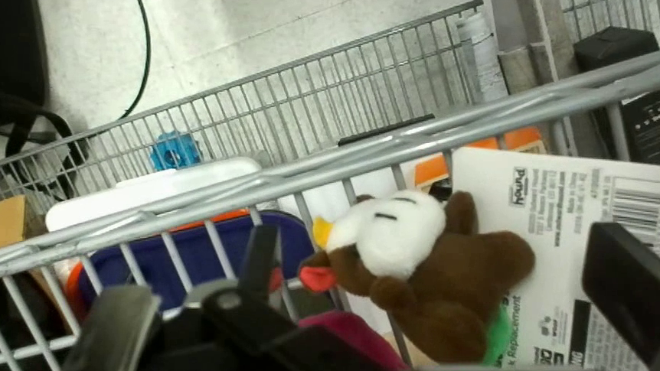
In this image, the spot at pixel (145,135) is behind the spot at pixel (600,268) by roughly 84.1 cm.
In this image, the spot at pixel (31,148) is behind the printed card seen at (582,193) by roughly 79.6 cm.
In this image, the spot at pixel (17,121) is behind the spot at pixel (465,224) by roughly 70.6 cm.
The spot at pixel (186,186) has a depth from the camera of 68.5 cm.
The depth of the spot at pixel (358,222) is 20.6 cm.
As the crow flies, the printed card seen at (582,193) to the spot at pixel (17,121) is 94.1 cm.
